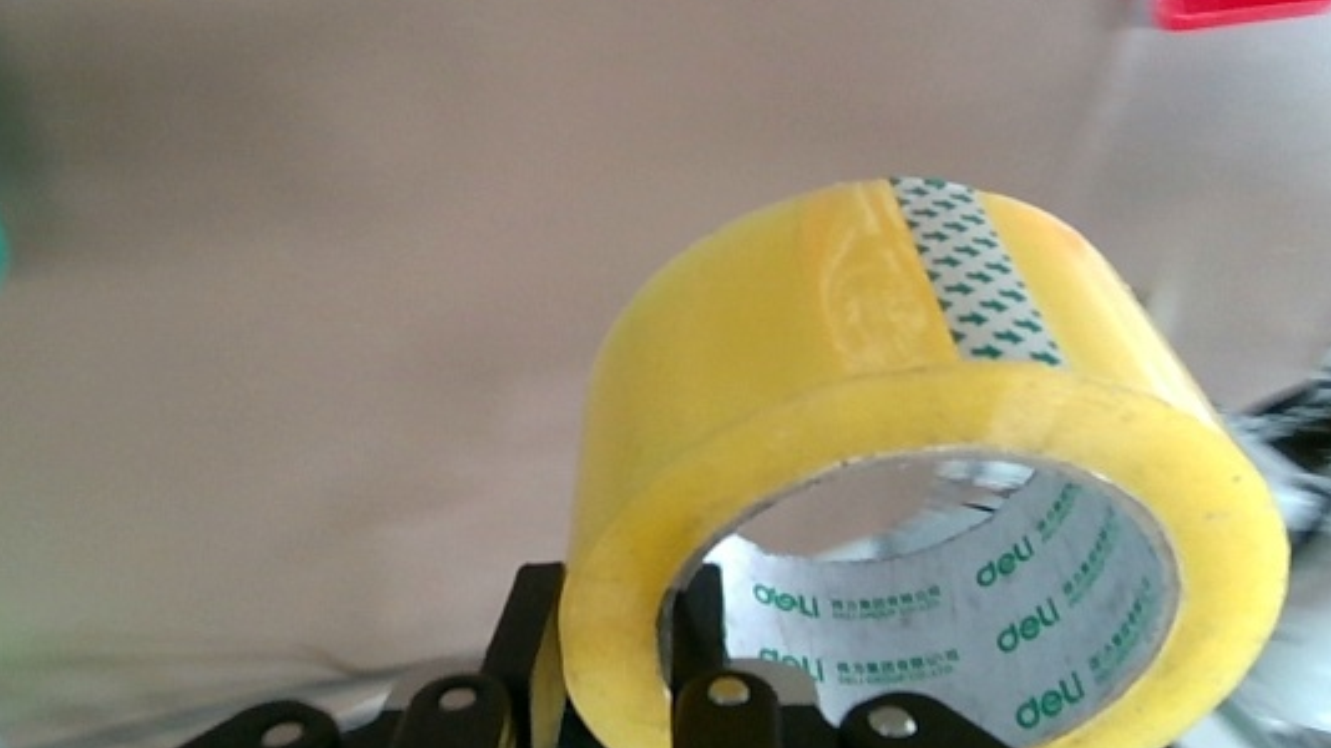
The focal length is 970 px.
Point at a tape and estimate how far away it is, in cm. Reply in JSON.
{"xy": [1085, 584], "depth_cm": 16.7}
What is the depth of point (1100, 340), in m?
0.127
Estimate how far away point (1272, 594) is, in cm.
14.1
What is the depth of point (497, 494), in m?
0.737
